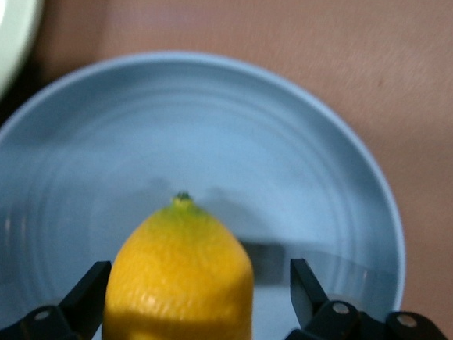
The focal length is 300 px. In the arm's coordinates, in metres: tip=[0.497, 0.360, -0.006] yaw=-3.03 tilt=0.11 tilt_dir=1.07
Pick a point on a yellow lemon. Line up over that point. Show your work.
Yellow lemon: pixel (182, 278)
Where the gripper would land: (202, 263)
Error right in the image ≈ 0.000 m
Error up in the image ≈ 0.028 m (measured parallel to the ground, though from here the point appears below the landing spot)
Image right, in the arm's axes = (cos(yaw), sin(yaw)) = (cos(-3.03), sin(-3.03)) = (-0.994, -0.111)
Image up, in the arm's axes = (-sin(yaw), cos(yaw)) = (0.111, -0.994)
Move = error right × image right + error up × image up = 0.000 × (-0.994, -0.111) + 0.028 × (0.111, -0.994) = (0.003, -0.028) m
Target = tip + move = (0.497, 0.360) + (0.003, -0.028) = (0.500, 0.332) m
Length of the move = √(0.003² + (-0.028)²) = 0.028 m
Lined up to begin with (within 0.02 m)? 0.028 ≥ 0.02, so no
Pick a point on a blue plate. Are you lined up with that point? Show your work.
Blue plate: pixel (283, 144)
Where the gripper would land: (202, 263)
Error right in the image ≈ 0.040 m
Error up in the image ≈ 0.068 m
Image right, in the arm's axes = (cos(yaw), sin(yaw)) = (cos(-3.03), sin(-3.03)) = (-0.994, -0.111)
Image up, in the arm's axes = (-sin(yaw), cos(yaw)) = (0.111, -0.994)
Move = error right × image right + error up × image up = 0.040 × (-0.994, -0.111) + 0.068 × (0.111, -0.994) = (-0.032, -0.072) m
Target = tip + move = (0.497, 0.360) + (-0.032, -0.072) = (0.465, 0.288) m
Length of the move = √((-0.032)² + (-0.072)²) = 0.079 m
Lined up (within 0.02 m)? 0.079 ≥ 0.02, so no
